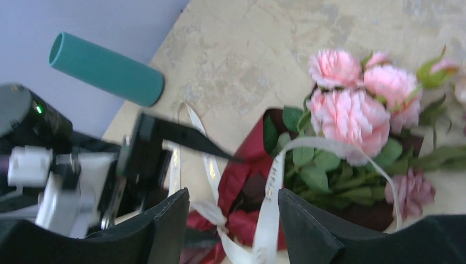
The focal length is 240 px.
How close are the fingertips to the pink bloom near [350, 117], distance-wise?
It's 0.141 metres.

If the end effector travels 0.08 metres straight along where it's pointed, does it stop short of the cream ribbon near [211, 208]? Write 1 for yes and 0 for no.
1

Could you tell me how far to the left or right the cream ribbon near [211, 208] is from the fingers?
About 0.035 metres to the left, I think.

